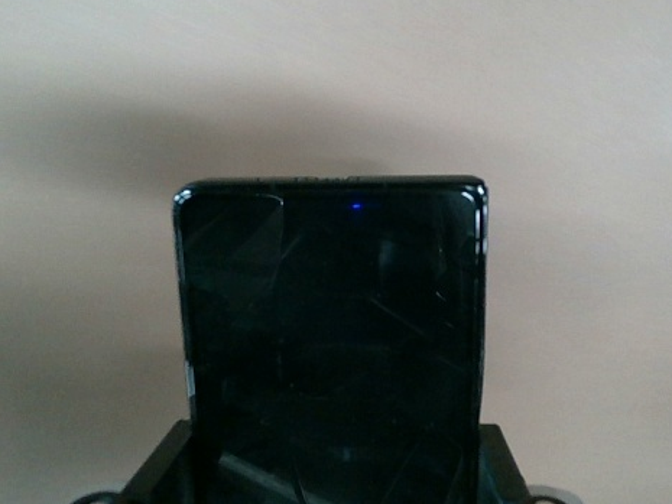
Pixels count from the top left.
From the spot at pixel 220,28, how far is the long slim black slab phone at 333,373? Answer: It comes to 116 millimetres.
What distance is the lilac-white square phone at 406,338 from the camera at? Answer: The camera can't see the lilac-white square phone from here.
